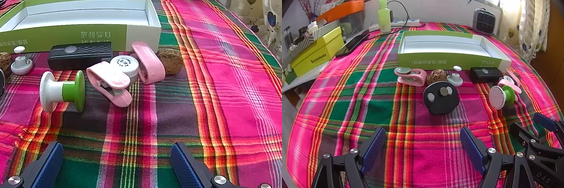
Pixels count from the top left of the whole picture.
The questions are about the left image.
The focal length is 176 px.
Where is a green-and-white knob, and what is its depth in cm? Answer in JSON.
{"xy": [62, 92], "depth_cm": 12.7}
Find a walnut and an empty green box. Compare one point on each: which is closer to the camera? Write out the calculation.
Walnut: at (169, 60), depth ≈ 16.2 cm
Empty green box: at (71, 33), depth ≈ 18.2 cm
Depths: 16.2 < 18.2
Closer: walnut
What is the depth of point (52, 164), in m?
0.094
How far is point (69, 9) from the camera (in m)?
0.292
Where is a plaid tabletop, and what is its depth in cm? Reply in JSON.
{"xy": [231, 79], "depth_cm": 17.2}
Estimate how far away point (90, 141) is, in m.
0.125
